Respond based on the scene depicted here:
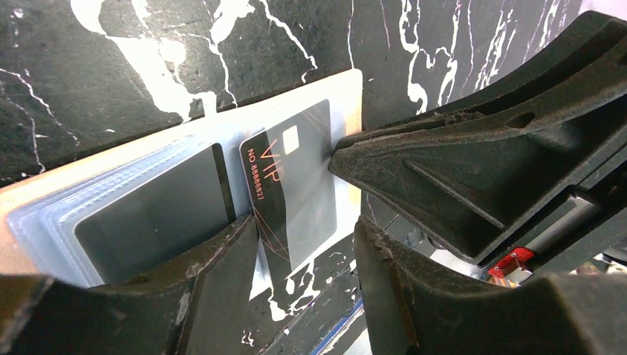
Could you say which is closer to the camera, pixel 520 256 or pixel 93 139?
pixel 93 139

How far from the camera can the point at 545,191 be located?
0.388 ft

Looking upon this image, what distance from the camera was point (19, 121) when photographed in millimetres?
80

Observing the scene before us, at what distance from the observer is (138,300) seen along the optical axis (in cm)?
4.5

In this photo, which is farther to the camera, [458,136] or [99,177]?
[458,136]

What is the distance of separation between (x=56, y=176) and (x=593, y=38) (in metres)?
0.187

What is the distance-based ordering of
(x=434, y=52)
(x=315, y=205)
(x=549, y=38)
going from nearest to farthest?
1. (x=315, y=205)
2. (x=434, y=52)
3. (x=549, y=38)

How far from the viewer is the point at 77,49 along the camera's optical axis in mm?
83

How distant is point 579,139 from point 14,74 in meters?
0.169

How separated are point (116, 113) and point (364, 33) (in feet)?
0.383

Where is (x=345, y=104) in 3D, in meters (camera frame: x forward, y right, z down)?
(0.162, 0.016, -0.037)

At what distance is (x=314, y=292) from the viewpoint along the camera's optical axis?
225 mm

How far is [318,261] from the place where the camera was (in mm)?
211

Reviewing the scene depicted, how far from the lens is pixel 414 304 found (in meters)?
0.062

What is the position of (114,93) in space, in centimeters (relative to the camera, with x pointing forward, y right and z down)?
(9.3, -5.8, -2.5)

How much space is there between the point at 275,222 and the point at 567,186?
118mm

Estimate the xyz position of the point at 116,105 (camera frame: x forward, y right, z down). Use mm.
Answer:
(94, -59, -22)

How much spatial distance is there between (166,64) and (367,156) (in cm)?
8.6

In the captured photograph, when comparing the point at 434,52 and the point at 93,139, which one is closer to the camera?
the point at 93,139

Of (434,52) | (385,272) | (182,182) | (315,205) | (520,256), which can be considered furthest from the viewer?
(434,52)

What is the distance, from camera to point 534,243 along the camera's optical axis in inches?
5.18

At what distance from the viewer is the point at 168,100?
104mm

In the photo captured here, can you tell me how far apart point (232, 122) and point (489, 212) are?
0.358ft
